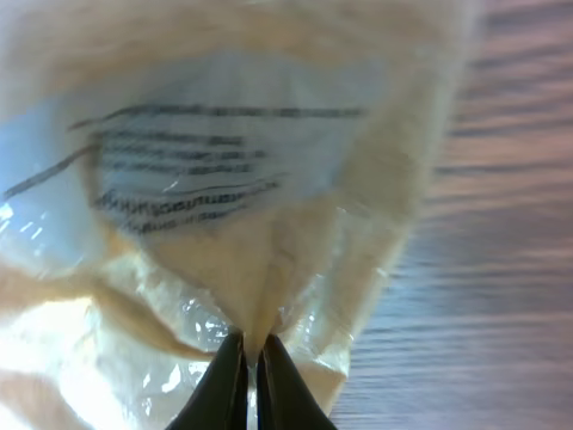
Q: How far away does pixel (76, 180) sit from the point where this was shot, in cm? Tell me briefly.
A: Estimated at 11.6 centimeters.
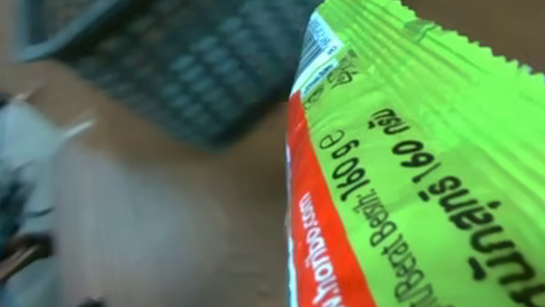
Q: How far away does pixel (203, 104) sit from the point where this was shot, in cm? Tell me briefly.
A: Estimated at 66.7 centimeters.
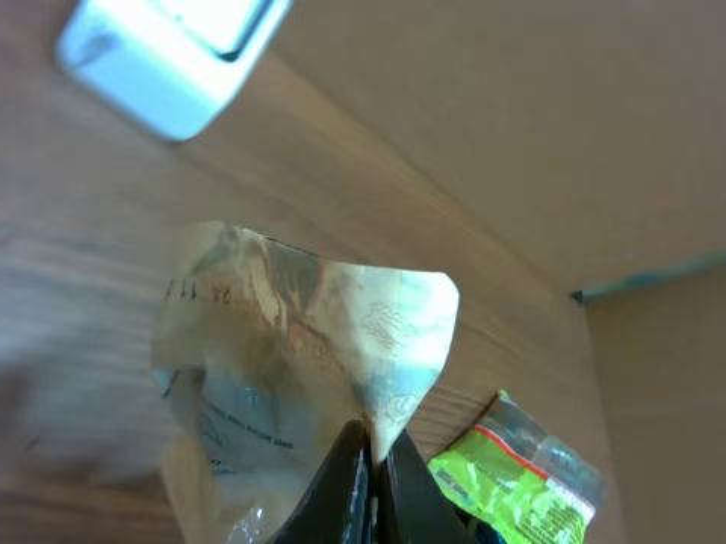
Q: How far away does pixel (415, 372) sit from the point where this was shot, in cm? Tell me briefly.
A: Estimated at 9.4 centimeters.
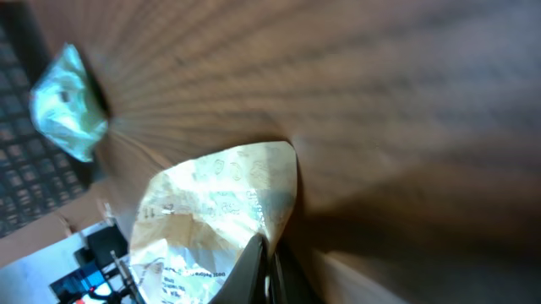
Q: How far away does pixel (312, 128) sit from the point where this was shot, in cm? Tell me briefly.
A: Estimated at 7.3 centimeters.
